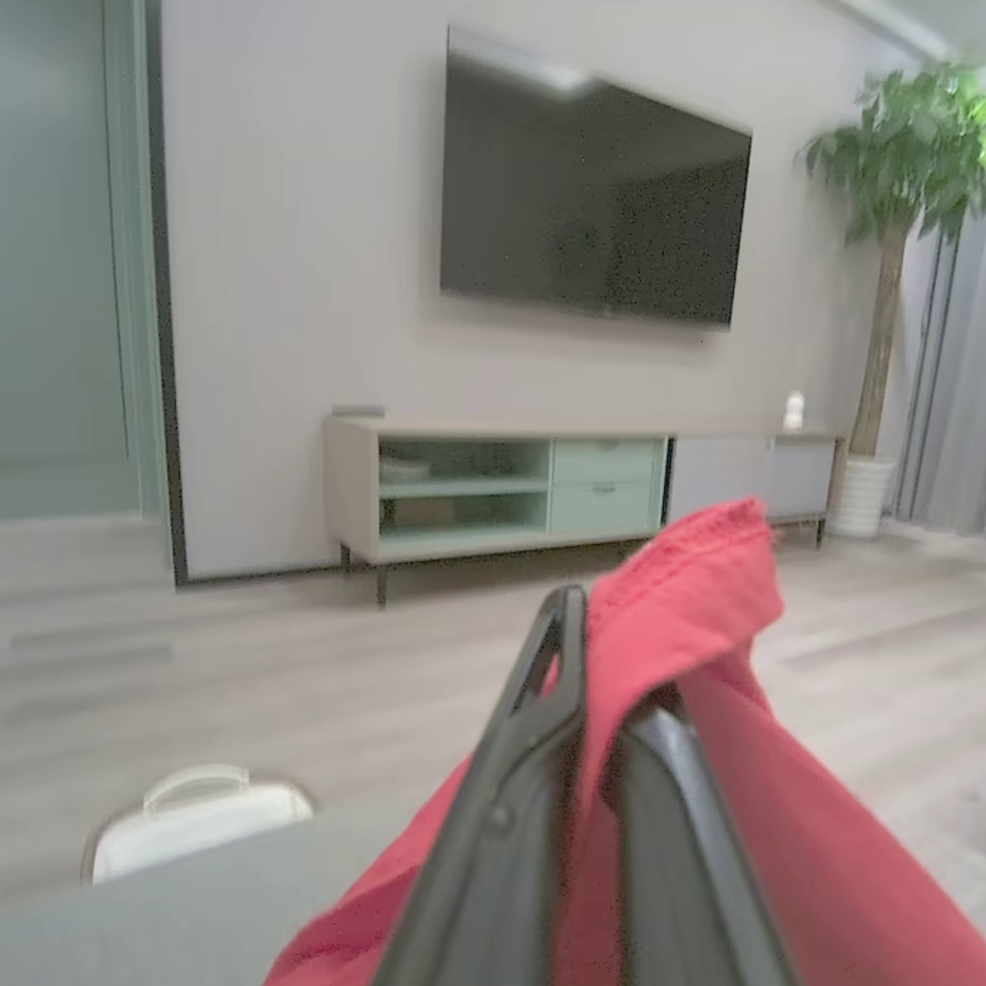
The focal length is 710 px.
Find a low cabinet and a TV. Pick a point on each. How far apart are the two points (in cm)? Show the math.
Low cabinet: pixel (523, 484), depth ≈ 209.7 cm
TV: pixel (597, 183), depth ≈ 226.6 cm
Gap across the image ≈ 101.1 cm
Depth gap = 226.6 − 209.7 = 16.9 cm
Distance = √(gap across the image² + depth gap²) = √(101.1² + 16.9²) = 102.5 cm
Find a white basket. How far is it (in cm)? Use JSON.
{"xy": [196, 822], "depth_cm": 84.5}
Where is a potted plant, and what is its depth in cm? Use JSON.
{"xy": [910, 133], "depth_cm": 261.3}
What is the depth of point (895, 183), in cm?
277.8
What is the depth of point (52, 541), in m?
2.412
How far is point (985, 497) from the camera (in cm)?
338.7
